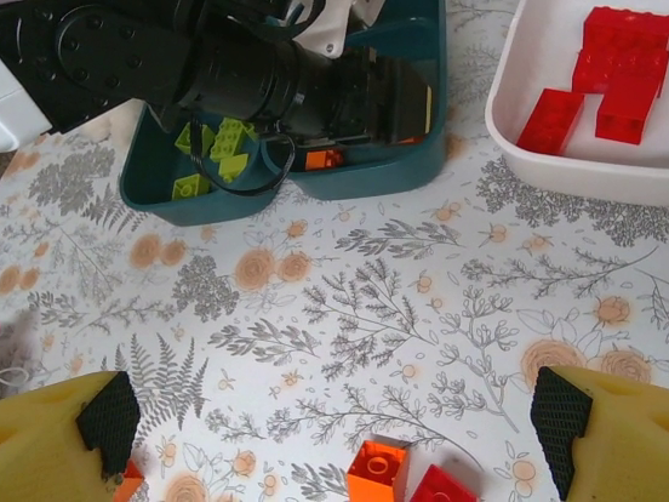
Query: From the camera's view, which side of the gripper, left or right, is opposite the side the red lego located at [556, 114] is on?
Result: left
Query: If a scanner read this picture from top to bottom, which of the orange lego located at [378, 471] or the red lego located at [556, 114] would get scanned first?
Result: the red lego
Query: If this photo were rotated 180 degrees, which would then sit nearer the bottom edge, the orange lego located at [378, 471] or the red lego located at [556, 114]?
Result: the red lego
